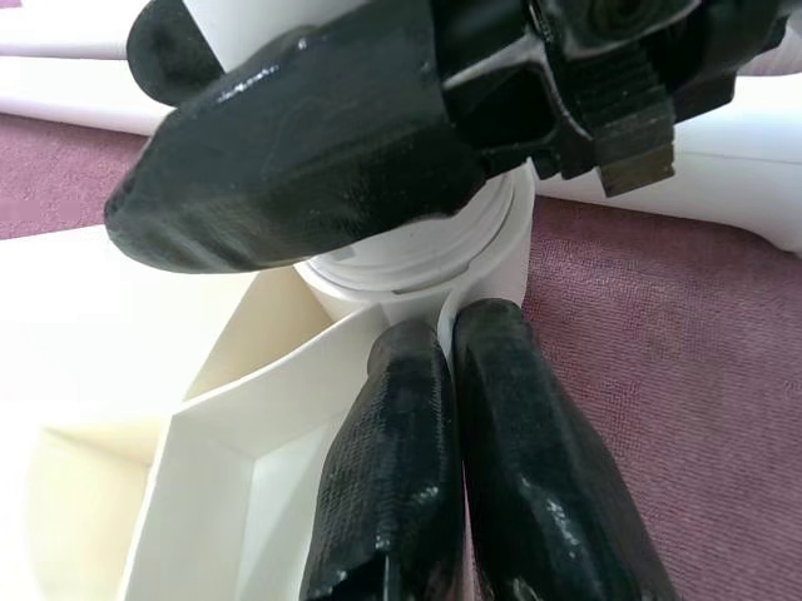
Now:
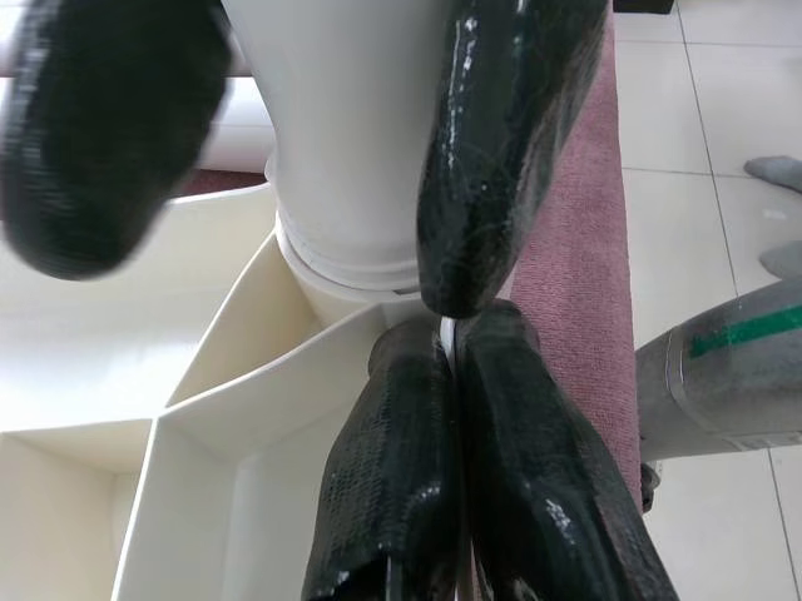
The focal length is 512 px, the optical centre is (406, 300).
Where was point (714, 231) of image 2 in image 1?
out of view
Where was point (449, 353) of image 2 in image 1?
on the gripper
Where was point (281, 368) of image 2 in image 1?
moved
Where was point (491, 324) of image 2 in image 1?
on the gripper
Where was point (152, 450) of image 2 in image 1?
moved
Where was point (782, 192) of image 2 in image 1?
out of view
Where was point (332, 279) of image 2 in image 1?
moved
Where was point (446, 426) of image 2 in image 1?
on the gripper
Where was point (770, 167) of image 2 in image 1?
out of view
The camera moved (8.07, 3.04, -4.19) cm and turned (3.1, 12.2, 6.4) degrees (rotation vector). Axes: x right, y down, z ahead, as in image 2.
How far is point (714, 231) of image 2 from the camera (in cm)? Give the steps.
Same point in image 1: out of view, so can't triangulate
Depth by eye ≈ 90.9 cm
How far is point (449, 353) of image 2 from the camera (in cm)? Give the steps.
Same point in image 1: it moves with the camera, so can't triangulate
Depth by eye ≈ 8.2 cm
